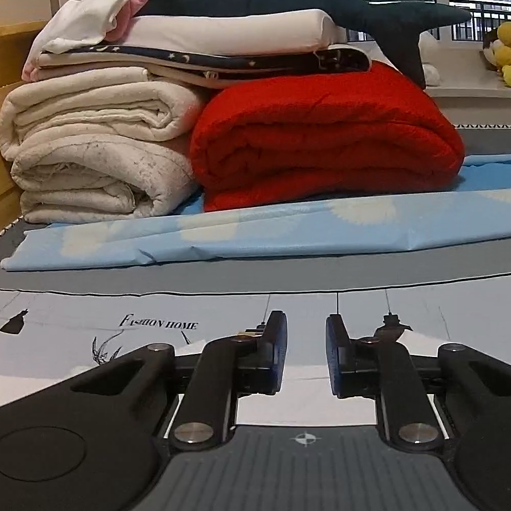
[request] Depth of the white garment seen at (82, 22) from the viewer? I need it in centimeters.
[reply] 70.7 cm
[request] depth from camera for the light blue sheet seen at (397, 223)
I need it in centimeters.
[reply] 65.4 cm
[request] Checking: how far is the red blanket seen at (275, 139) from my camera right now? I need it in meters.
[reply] 0.719 m
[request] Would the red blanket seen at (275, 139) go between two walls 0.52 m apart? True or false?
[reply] true
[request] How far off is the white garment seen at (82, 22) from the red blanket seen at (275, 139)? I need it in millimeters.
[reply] 587 mm
